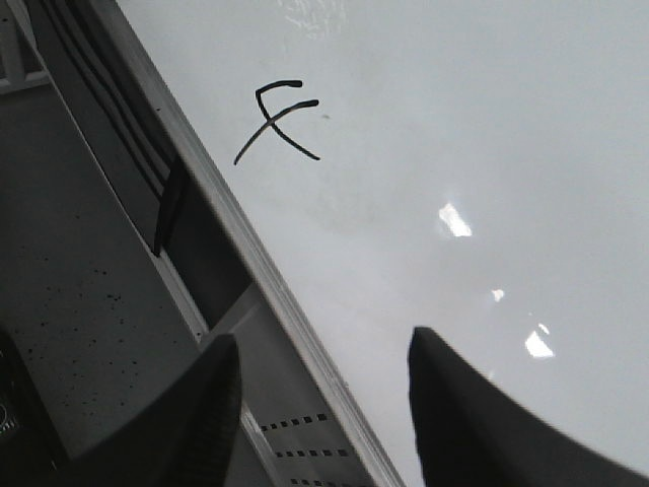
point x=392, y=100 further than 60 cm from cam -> nope
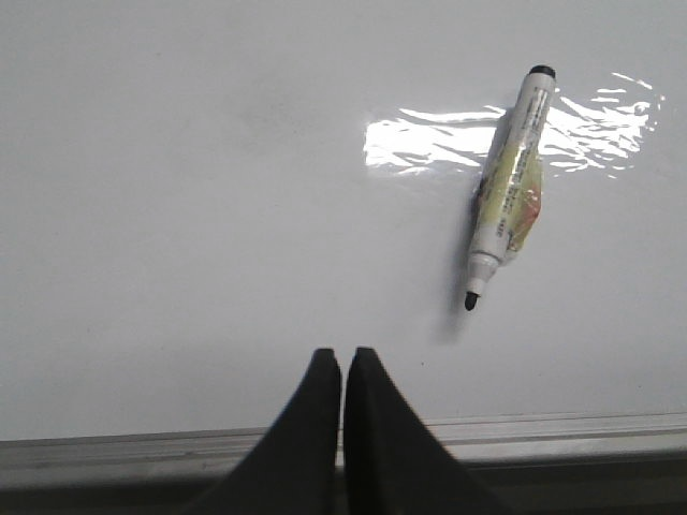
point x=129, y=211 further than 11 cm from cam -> yep
